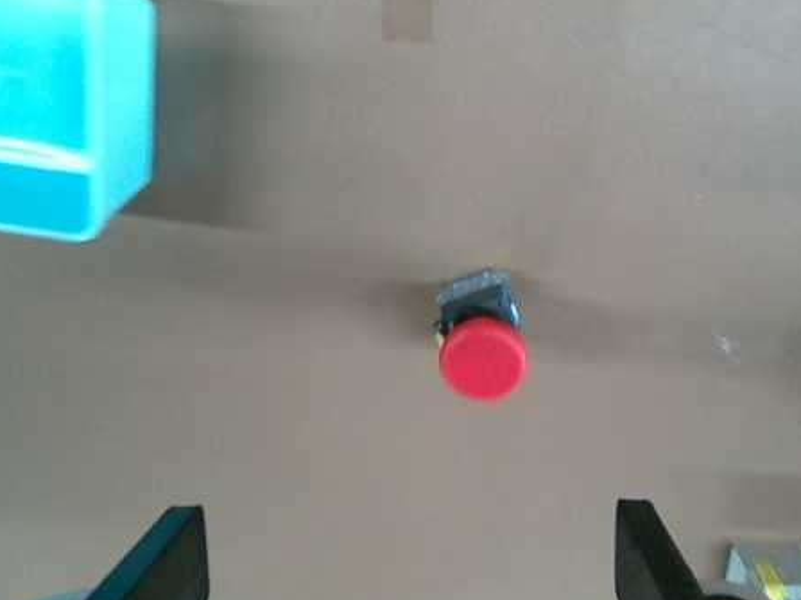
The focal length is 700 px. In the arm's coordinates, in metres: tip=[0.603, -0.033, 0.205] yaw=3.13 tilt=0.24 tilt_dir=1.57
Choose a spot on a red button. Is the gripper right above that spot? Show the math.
Red button: at (482, 353)
Where the gripper would land: (437, 247)
Error right in the image ≈ 0.021 m
Error up in the image ≈ -0.024 m
Image right, in the arm's axes = (cos(yaw), sin(yaw)) = (cos(3.13), sin(3.13)) = (-1.000, 0.012)
Image up, in the arm's axes = (-sin(yaw), cos(yaw)) = (-0.012, -1.000)
Move = error right * image right + error up * image up = 0.021 * (-1.000, 0.012) + (-0.024) * (-0.012, -1.000) = (-0.021, 0.024) m
New position = tip + move = (0.603, -0.033) + (-0.021, 0.024) = (0.582, -0.009) m
Length of the move = sqrt((-0.021)^2 + 0.024^2) = 0.032 m
Lined up (within 0.02 m)? 0.032 >= 0.02, so no
